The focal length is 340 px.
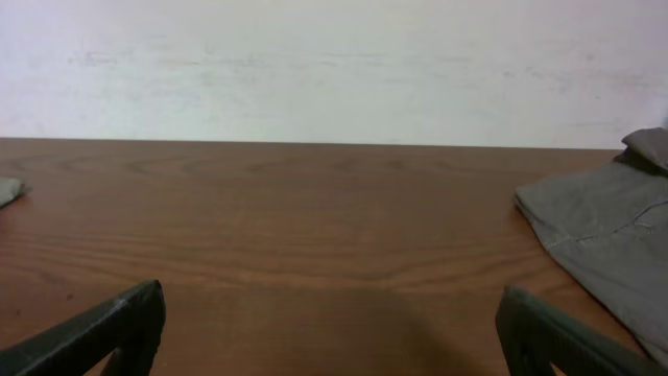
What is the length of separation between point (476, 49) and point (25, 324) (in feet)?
2.105

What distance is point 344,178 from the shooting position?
20.01 inches

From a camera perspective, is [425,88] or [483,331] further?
[425,88]

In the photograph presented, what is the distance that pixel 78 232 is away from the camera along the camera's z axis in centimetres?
38.9

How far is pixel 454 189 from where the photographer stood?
48.0cm

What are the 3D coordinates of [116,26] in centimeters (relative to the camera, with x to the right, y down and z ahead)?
(-34.0, -25.4, 53.2)

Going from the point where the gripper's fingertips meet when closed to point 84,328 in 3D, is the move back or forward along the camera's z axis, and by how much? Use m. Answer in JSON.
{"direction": "back", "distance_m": 0.027}

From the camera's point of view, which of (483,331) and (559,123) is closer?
(483,331)

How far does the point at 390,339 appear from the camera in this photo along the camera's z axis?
27.4 centimetres

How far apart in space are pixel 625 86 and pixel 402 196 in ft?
1.438

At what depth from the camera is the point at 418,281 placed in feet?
1.076

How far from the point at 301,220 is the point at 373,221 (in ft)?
0.286

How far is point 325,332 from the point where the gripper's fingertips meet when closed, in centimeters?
20.3

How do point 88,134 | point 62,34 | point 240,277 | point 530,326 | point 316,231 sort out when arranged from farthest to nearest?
point 88,134
point 62,34
point 316,231
point 240,277
point 530,326

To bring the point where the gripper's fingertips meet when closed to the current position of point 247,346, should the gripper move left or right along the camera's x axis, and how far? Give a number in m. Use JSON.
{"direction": "left", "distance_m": 0.066}

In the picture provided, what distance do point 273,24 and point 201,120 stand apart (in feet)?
0.696

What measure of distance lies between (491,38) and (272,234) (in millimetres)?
447

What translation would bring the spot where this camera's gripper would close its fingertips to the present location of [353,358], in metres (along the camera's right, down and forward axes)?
(0.017, 0.097, 0.164)

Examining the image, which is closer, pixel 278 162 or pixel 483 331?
pixel 483 331

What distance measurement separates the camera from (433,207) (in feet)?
1.442

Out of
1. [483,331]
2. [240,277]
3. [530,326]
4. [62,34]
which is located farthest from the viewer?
[62,34]

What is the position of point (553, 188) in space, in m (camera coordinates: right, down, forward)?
(0.280, 0.002, 0.423)

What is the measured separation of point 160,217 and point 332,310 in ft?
0.832

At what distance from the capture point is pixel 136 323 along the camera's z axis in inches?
3.15

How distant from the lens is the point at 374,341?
0.272m

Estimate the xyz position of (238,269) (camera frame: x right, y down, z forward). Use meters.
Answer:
(-0.093, 0.084, 0.340)

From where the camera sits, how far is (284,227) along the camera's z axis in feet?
1.318
